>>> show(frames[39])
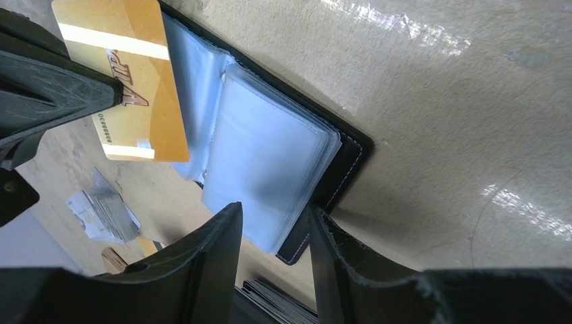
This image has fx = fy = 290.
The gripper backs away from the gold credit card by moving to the right.
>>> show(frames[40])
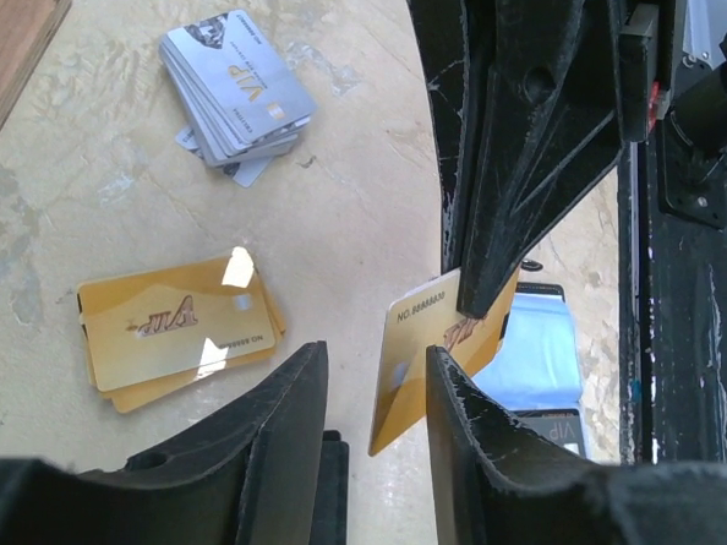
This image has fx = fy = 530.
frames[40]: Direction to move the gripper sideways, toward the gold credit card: left.
